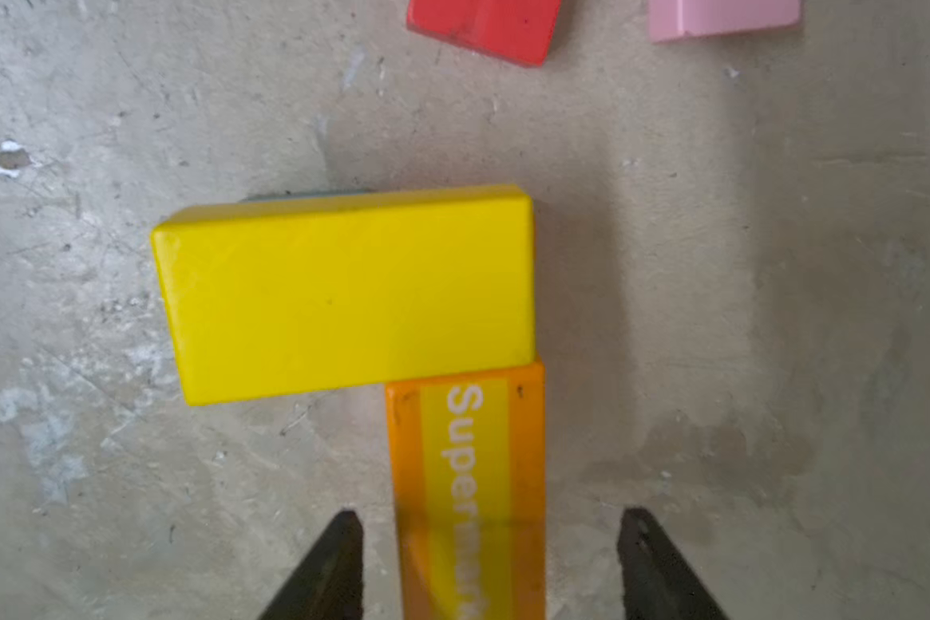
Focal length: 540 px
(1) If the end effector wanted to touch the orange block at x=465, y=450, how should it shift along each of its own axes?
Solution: Left: 0.1 in / up: 0.5 in / forward: 0.3 in
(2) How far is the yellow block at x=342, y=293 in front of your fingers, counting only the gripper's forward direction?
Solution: About 0.5 in
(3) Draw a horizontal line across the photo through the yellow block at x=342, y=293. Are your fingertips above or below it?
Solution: Below
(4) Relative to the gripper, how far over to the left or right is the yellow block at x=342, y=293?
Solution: Left: 0.9 in
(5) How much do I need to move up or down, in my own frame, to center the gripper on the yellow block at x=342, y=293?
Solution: Up: 1.6 in
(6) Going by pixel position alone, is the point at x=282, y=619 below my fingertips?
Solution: Yes
